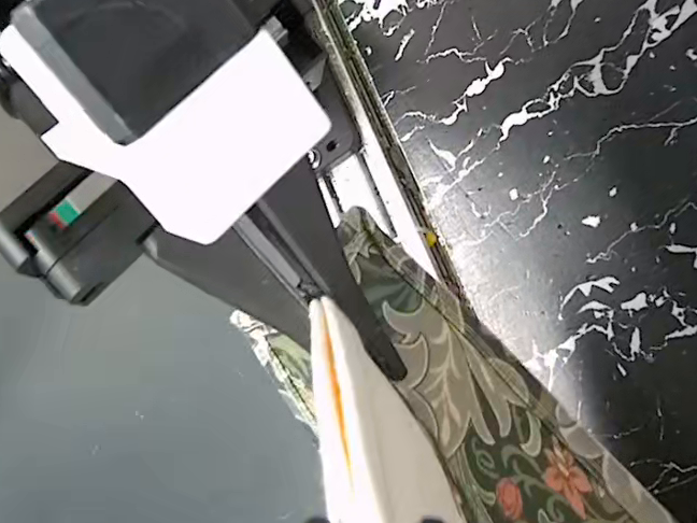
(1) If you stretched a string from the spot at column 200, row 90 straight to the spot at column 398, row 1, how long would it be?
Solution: Looks like 405 mm.
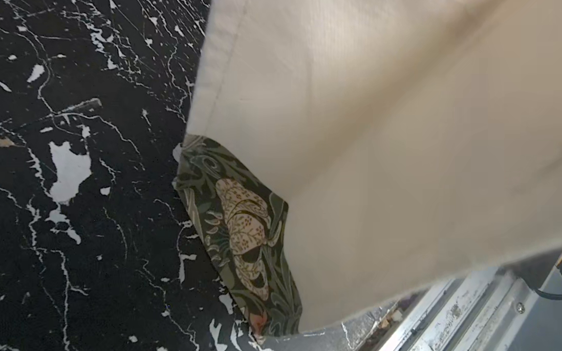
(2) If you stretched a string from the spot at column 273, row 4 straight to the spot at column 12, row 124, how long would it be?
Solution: Looks like 232 mm.
